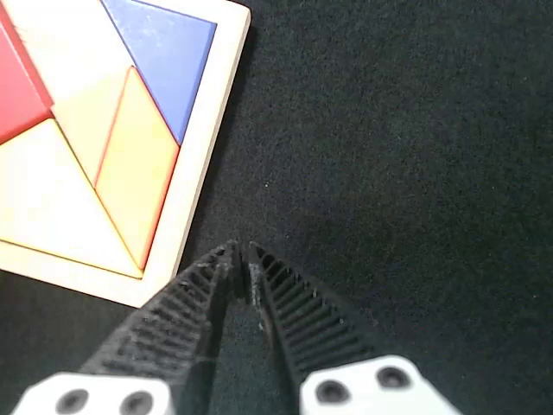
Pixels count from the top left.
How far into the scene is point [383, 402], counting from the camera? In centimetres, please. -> 7.2 centimetres
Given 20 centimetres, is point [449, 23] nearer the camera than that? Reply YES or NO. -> YES
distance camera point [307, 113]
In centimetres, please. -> 15.6 centimetres
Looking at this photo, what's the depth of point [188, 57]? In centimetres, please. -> 15.3 centimetres
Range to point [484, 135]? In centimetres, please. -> 15.8 centimetres
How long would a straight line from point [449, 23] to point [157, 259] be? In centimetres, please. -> 15.0 centimetres
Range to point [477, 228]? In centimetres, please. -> 15.7 centimetres
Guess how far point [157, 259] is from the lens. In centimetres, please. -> 15.1 centimetres
